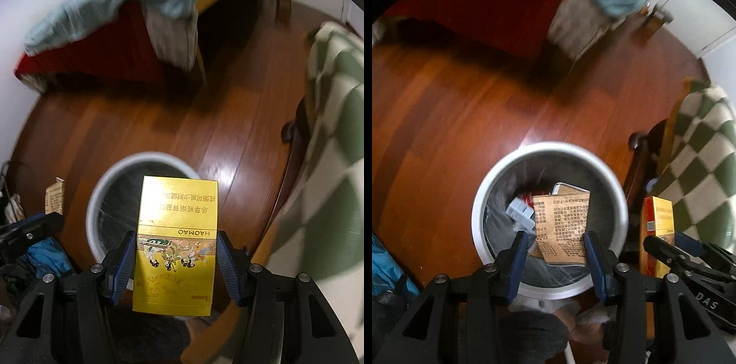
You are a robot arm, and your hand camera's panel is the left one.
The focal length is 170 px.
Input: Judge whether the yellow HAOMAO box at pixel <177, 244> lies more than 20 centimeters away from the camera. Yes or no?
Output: no
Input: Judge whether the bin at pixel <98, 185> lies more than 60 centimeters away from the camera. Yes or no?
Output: no
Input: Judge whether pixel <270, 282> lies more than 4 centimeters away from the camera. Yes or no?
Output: yes
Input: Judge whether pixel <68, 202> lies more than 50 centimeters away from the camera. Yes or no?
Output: yes
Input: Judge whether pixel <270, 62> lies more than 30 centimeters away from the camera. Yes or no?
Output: yes
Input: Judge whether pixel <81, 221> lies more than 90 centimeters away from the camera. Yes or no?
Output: no
